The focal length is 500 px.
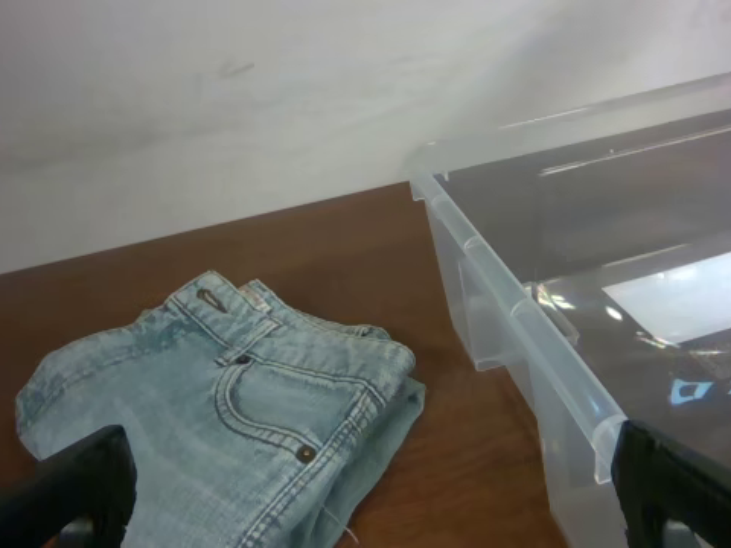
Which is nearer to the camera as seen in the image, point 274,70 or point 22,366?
point 22,366

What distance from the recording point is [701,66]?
2.006 ft

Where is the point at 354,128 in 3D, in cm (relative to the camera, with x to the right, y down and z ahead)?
(-1.3, -17.5, 59.7)

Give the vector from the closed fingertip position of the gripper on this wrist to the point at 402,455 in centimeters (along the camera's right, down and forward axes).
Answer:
(2.1, 7.4, 19.8)

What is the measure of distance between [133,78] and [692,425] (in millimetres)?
592

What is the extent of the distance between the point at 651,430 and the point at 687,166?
36.1 cm

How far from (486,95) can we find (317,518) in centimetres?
51.7

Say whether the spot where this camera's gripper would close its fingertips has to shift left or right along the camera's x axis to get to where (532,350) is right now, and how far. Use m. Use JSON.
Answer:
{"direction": "right", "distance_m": 0.059}

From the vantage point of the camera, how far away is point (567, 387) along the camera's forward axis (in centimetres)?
15.1

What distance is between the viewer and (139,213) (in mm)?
615

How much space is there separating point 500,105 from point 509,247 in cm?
29.9

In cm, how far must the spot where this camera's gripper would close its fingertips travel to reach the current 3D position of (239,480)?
16.8

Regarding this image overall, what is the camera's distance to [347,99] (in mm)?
579

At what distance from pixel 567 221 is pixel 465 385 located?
0.15m

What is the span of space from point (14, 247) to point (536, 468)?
0.65 meters

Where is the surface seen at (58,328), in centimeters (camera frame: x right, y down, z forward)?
(-30.4, 5.4, 49.5)

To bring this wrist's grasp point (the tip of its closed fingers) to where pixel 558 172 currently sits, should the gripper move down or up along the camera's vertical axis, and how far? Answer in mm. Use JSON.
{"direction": "up", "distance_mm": 108}

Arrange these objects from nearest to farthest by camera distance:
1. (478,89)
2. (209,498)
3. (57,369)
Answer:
1. (209,498)
2. (57,369)
3. (478,89)

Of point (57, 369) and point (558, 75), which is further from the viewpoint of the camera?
point (558, 75)

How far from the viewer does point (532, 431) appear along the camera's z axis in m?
0.29

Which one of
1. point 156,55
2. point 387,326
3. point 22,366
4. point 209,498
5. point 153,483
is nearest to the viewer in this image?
point 209,498

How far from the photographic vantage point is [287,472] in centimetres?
23.5

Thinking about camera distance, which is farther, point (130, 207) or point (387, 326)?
point (130, 207)

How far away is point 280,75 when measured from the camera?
557 mm

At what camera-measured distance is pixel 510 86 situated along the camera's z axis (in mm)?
595

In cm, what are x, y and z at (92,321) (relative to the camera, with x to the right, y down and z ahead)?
(-26.8, 4.7, 49.1)

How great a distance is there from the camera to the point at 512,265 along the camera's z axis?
0.39m
